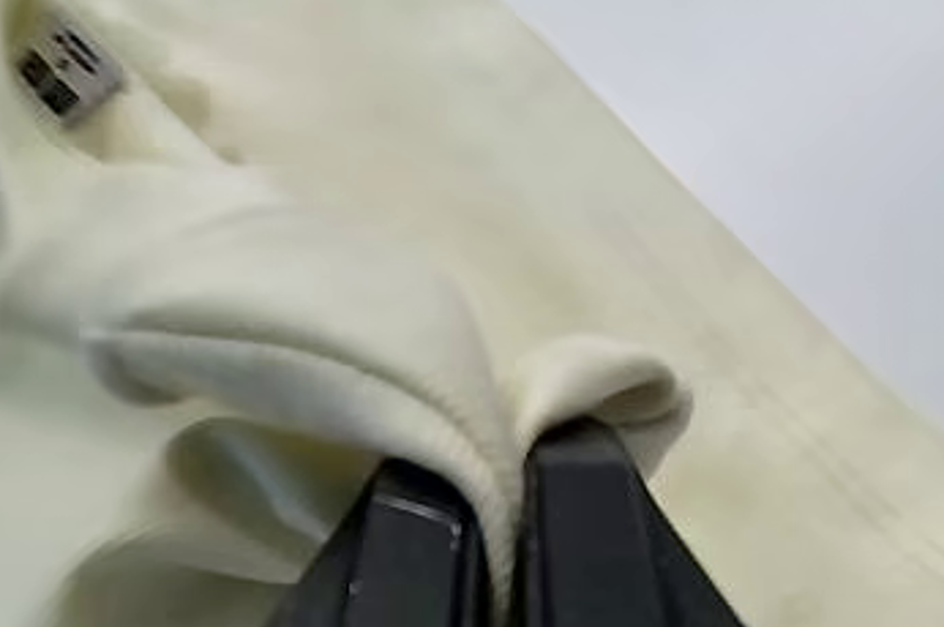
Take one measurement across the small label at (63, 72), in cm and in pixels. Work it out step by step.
Real size ≈ 1.9 cm
Edges: (38, 98), (94, 42)
Size in pixels = sqrt((94 - 38)^2 + (98 - 42)^2) = 79 px
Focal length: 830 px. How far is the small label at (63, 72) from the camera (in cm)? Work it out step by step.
Distance = focal length * real size / size in pixels = 830 * 1.9 / 79 = 20.0 cm
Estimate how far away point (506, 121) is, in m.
0.18
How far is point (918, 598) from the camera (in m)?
0.12
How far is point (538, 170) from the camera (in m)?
0.17
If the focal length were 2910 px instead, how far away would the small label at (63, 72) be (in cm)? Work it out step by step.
Distance = focal length * real size / size in pixels = 2910 * 1.9 / 79 = 70.0 cm
